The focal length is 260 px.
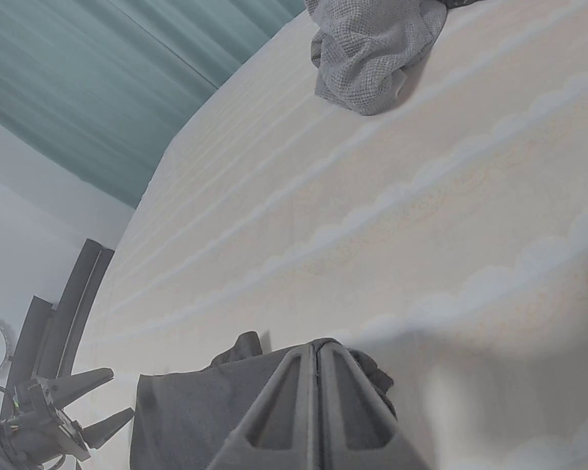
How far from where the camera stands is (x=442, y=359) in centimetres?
10.4

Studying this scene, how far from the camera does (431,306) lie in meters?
0.118

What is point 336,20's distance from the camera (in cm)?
17.7

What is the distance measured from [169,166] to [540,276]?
103.8 cm

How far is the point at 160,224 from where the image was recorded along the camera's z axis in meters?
0.577

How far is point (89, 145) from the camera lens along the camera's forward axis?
174.2 cm

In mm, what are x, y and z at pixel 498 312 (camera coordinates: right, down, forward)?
(88, 36, 95)

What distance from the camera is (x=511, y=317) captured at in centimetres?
9.0

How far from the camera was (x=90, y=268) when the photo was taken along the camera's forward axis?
1936mm

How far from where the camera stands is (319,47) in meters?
0.321

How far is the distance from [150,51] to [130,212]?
1.568 m

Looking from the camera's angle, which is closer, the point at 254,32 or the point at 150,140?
the point at 254,32

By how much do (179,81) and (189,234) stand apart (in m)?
1.442

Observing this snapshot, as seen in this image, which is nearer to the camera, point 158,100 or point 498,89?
point 498,89

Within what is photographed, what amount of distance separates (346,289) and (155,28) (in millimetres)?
1679

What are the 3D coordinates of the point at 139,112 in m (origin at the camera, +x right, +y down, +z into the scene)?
(-1.064, -0.807, 1.540)

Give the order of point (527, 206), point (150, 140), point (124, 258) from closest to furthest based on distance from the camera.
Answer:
1. point (527, 206)
2. point (124, 258)
3. point (150, 140)

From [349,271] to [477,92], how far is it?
0.154 m

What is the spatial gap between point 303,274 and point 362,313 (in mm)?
59

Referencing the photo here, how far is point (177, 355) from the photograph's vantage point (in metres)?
0.268

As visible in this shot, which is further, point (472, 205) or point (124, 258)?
point (124, 258)

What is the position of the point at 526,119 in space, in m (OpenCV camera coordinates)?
(0.136, -0.065, 0.112)

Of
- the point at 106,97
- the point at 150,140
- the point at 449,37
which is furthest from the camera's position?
the point at 150,140
